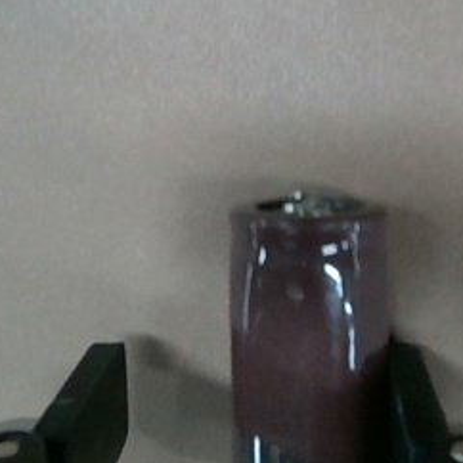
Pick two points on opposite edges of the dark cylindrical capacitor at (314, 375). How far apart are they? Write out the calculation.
Real size ≈ 2.9 cm
Endpoints: (232, 375), (385, 375)
Size in pixels = 385 - 232 = 153 px
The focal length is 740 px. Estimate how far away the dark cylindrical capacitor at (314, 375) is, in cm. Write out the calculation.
Depth = focal length * real size / size in pixels = 740 * 2.9 / 153 = 14.0 cm
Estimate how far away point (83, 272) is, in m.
0.165
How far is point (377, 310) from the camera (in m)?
0.139
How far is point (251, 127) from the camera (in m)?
0.158
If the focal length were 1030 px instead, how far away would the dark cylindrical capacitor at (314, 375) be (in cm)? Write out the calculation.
Depth = focal length * real size / size in pixels = 1030 * 2.9 / 153 = 19.5 cm
